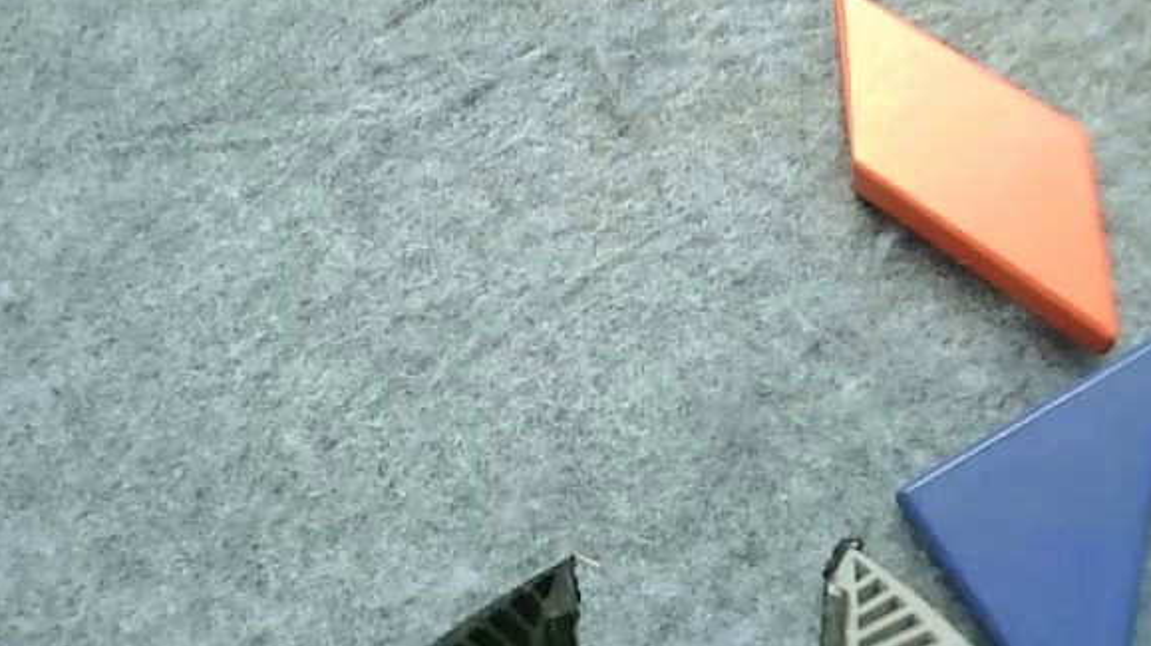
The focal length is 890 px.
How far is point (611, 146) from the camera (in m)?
0.167
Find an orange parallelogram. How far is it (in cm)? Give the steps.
Pixel: (971, 161)
Endpoints: (926, 237), (1025, 93)
Size in pixels = √((1025 − 926)² + (237 − 93)²) = 175 px
True size ≈ 2.6 cm
Distance from the camera = focal length × true size ÷ size in pixels = 890 × 2.6 ÷ 175 = 13.2 cm
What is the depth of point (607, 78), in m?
0.170
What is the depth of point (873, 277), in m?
0.150
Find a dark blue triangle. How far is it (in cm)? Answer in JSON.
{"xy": [1036, 519], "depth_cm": 12.8}
